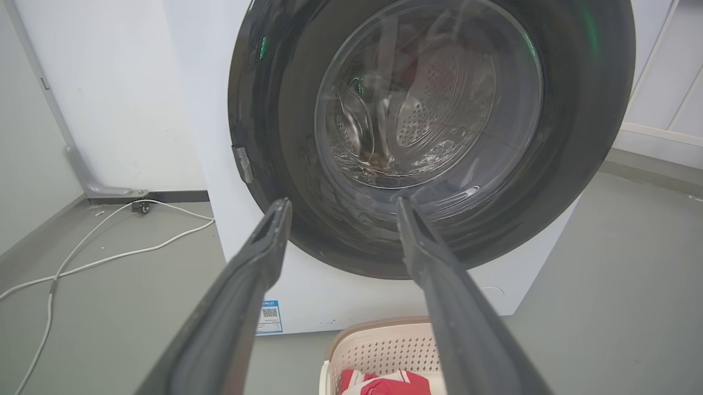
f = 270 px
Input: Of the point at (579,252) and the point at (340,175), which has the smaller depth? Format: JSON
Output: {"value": "point at (340,175)"}
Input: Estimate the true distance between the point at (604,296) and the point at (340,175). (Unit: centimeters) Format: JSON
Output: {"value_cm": 84.7}
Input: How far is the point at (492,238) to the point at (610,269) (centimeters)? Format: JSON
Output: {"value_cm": 69.3}
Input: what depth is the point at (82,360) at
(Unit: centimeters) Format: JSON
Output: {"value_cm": 56.0}
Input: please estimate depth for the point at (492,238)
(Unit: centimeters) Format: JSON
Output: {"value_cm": 44.7}
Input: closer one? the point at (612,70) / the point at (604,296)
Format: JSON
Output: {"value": "point at (612,70)"}
